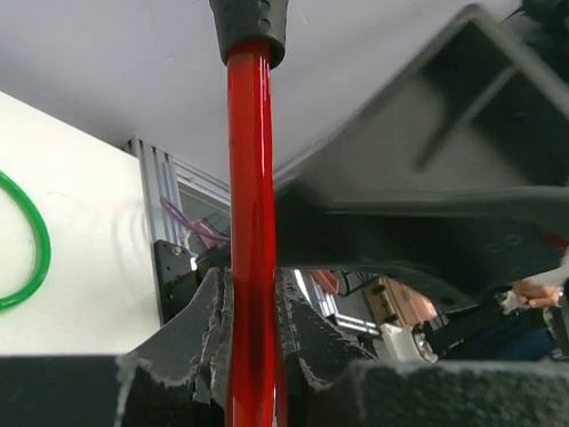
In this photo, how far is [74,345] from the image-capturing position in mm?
471

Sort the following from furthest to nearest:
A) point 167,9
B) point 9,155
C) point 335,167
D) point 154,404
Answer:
1. point 167,9
2. point 9,155
3. point 335,167
4. point 154,404

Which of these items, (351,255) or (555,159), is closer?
(555,159)

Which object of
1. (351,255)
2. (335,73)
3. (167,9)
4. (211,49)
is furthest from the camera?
(335,73)

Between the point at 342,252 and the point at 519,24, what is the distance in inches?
6.16

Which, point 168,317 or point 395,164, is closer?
point 395,164

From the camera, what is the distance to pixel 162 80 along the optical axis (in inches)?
27.26

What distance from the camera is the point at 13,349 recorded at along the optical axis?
1.361ft

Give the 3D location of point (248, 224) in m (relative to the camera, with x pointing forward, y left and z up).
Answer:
(0.125, 0.010, -0.003)

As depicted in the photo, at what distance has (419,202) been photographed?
0.13 metres

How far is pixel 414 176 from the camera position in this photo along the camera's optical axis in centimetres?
13.2

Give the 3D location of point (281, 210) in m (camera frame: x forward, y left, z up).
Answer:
(0.164, 0.001, 0.001)

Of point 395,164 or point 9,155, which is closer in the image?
point 395,164

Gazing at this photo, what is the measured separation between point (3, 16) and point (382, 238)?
0.59 meters

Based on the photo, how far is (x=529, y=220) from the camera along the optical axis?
5.90 inches

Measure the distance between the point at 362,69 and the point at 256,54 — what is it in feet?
2.30

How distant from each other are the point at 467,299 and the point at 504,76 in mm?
106

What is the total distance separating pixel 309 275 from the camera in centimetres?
105.5

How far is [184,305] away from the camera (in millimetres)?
605

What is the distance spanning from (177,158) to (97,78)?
232 mm

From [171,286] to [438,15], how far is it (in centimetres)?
59.5

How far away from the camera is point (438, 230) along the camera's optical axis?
0.20 metres

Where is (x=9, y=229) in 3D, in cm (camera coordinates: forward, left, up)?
(47.7, 30.6, -1.8)
